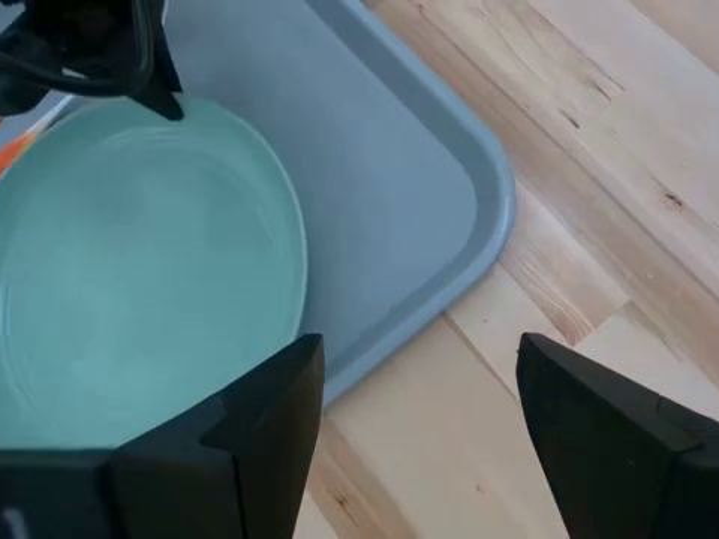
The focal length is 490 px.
How far into the scene is the spot at pixel column 111, row 369, counting from the camera? Reply in plain English.
The picture puts the spot at pixel column 111, row 369 at a depth of 330 mm.
How far into the scene is the spot at pixel column 174, row 282, counting from the camera? Reply in plain English.
The picture puts the spot at pixel column 174, row 282 at a depth of 333 mm.
How far into the scene is the spot at pixel column 195, row 419, counting from the camera? Reply in plain English.
The picture puts the spot at pixel column 195, row 419 at a depth of 68 mm.
How far into the scene is the spot at pixel column 562, row 319, counting from the camera? Reply in plain English.
The picture puts the spot at pixel column 562, row 319 at a depth of 282 mm.
How far into the scene is the spot at pixel column 625, row 303, counting from the camera? Reply in plain English.
The picture puts the spot at pixel column 625, row 303 at a depth of 277 mm.
How far into the scene is the spot at pixel column 168, row 151, counting from the camera? Reply in plain English.
The picture puts the spot at pixel column 168, row 151 at a depth of 348 mm.
depth of the spot at pixel column 265, row 382
Reply in plain English.
The distance from the camera to the spot at pixel column 265, row 382 is 80 mm.
how far is it the spot at pixel column 265, row 382 to the spot at pixel column 562, row 319
Reply in plain English.
The spot at pixel column 265, row 382 and the spot at pixel column 562, row 319 sit about 244 mm from each other.
